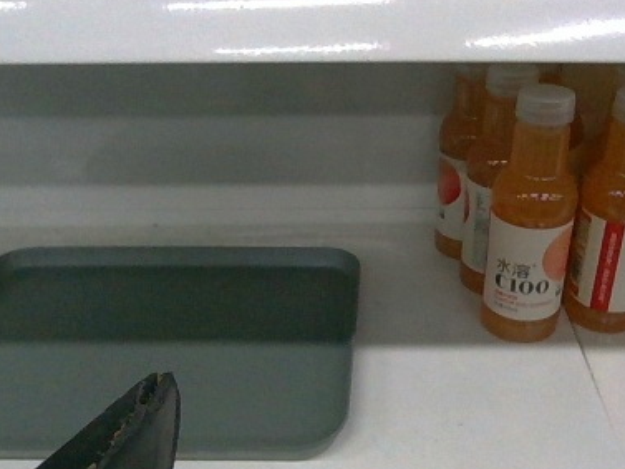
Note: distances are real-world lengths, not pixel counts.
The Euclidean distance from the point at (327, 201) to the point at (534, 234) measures 10 in.
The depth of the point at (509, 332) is 20 in.
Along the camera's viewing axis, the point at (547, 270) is 19 in out.
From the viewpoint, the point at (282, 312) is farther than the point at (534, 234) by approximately 4 in.
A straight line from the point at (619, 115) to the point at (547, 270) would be 5 in long.
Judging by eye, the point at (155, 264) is 25 in from the camera.
